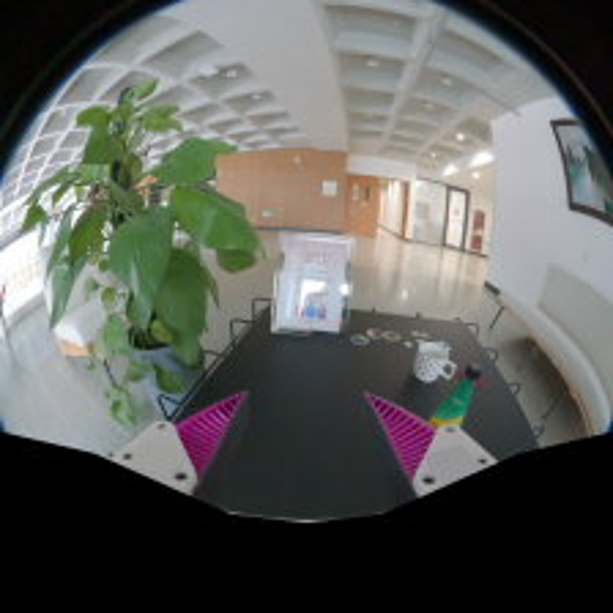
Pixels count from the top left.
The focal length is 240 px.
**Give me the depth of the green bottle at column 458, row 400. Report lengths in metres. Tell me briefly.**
Looks like 0.311 meters.

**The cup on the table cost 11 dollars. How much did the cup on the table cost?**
11 dollars

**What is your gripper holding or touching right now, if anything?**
Nothing, it's empty

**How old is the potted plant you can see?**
I can't tell the plant's age from a photo.

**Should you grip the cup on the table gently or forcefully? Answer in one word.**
Gently

